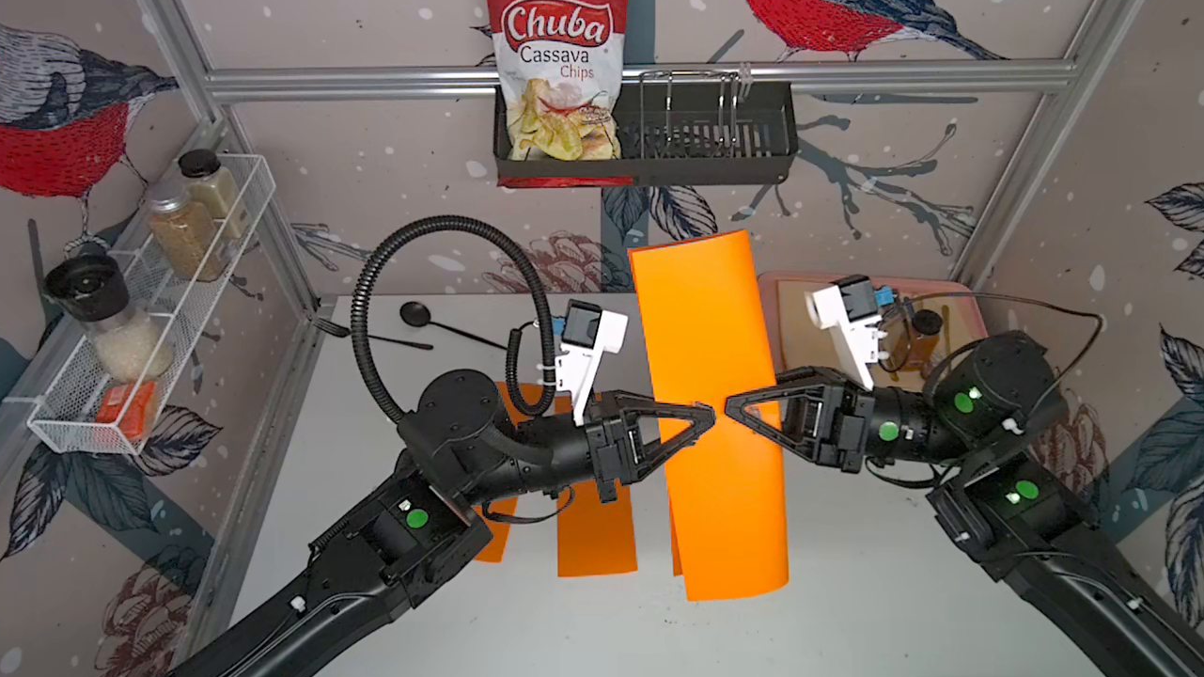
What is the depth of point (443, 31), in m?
0.928
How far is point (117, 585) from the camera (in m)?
0.805
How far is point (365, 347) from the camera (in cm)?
43.0
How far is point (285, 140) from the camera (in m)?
1.031
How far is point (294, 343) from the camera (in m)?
1.232
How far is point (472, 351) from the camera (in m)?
1.162
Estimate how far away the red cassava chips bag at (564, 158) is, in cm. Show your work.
Real span ≈ 15.1 cm
Edge pixels: (507, 157), (621, 158)
Apparent span = √((621 − 507)² + (158 − 157)²) = 114 px
Focal length ≈ 680 px
Distance = focal length × real span ÷ apparent span = 680 × 15.1 ÷ 114 = 90.1 cm
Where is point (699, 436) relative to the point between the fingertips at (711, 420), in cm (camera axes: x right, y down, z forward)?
-0.9, 1.3, 0.3
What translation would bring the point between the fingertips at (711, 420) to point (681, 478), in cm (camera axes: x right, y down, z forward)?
-2.2, 4.8, 1.1
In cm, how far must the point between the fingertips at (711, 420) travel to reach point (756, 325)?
8.4
